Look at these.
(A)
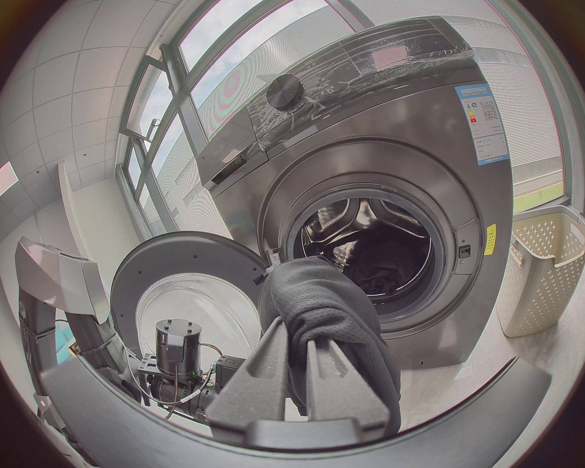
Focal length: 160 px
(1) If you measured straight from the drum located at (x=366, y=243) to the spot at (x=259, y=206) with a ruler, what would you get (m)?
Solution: 0.407m
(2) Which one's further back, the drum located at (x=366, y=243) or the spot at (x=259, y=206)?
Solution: the drum located at (x=366, y=243)
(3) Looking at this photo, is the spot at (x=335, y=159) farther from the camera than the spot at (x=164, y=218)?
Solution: no
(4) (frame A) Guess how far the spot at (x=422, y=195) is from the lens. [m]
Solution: 0.189m
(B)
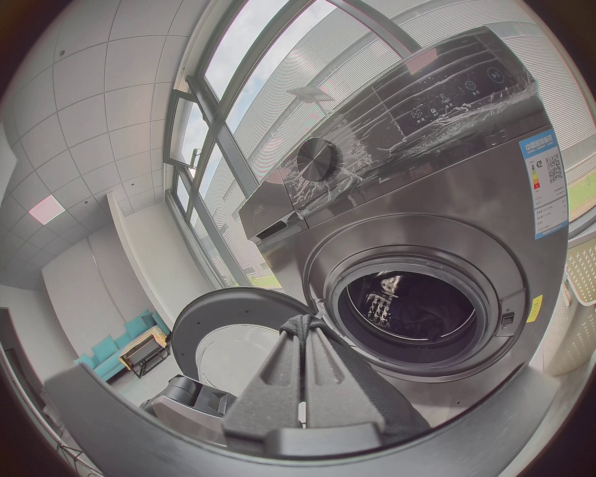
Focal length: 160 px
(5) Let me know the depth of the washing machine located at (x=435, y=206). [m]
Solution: 0.145m
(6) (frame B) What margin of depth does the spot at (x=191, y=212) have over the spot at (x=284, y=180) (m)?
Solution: 2.724m
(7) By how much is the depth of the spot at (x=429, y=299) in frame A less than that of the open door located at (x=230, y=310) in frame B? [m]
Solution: 0.091m
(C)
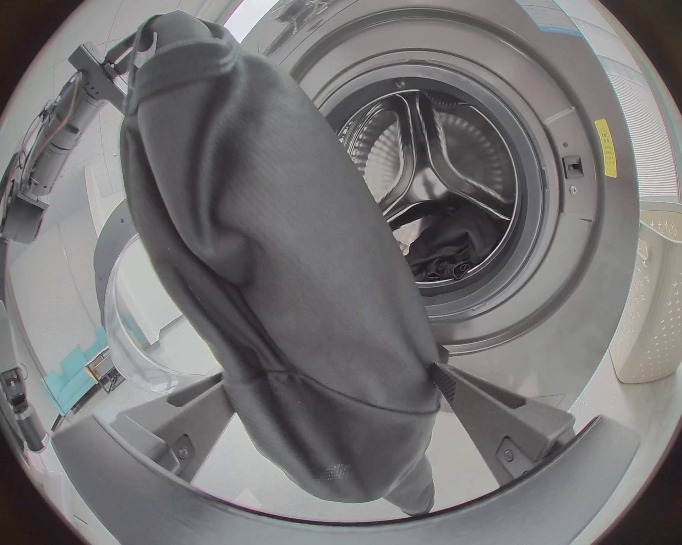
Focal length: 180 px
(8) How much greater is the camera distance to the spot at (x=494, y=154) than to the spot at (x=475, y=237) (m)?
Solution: 0.066m
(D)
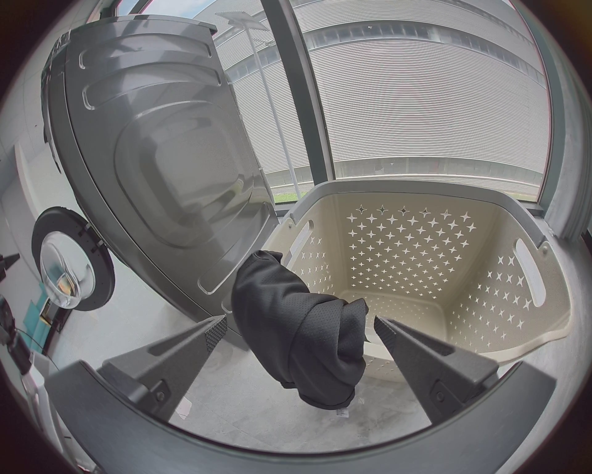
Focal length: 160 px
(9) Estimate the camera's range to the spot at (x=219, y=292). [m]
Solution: 0.304m
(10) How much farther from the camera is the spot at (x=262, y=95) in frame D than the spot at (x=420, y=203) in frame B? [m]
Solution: 0.392m
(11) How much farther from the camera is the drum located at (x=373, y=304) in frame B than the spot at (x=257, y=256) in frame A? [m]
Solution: 0.197m
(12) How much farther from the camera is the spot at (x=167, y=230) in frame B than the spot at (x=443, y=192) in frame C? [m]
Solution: 2.684m
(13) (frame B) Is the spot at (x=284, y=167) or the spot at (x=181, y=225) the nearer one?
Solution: the spot at (x=284, y=167)
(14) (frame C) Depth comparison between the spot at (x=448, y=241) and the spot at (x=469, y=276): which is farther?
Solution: the spot at (x=448, y=241)
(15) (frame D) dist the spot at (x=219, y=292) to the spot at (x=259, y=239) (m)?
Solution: 0.180m
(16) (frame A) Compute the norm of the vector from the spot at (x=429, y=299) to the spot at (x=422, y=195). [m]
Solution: 0.208m
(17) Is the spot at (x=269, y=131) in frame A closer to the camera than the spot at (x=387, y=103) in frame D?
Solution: yes
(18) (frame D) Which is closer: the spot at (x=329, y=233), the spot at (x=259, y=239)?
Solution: the spot at (x=329, y=233)
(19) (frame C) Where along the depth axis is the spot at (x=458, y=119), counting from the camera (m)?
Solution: 0.301m
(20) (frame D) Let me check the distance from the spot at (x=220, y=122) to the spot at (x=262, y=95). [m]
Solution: 0.447m
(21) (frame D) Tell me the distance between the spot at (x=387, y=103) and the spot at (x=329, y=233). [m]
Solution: 0.598m
